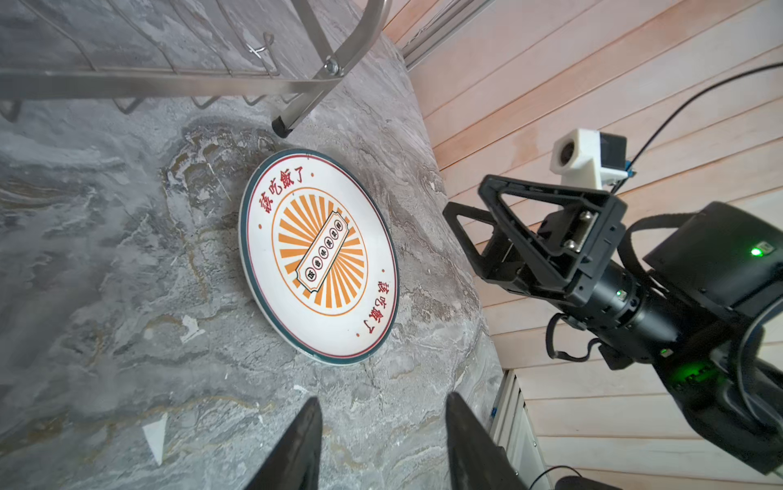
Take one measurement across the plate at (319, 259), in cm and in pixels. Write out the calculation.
Real size ≈ 16.8 cm
Edge pixels: (275, 153), (361, 360)
Apparent size = √((361 − 275)² + (360 − 153)²) = 224 px
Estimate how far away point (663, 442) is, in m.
0.50
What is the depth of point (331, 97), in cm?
32.9
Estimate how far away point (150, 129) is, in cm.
16.3
